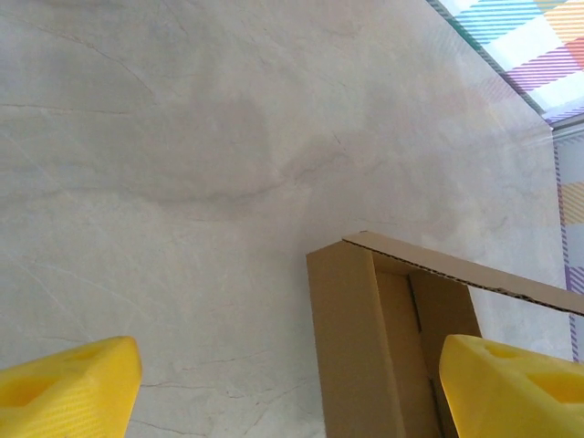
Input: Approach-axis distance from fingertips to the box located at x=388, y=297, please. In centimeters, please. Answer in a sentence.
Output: The along-axis distance from the fingertips to the box located at x=388, y=297 works out to 18.8 centimeters.
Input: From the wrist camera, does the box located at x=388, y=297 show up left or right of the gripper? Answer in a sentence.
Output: The box located at x=388, y=297 is positioned to the gripper's right.
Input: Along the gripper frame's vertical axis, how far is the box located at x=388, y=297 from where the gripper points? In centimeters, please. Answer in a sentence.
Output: The gripper's vertical error to the box located at x=388, y=297, expressed in its own frame, is 12.9 centimeters down.
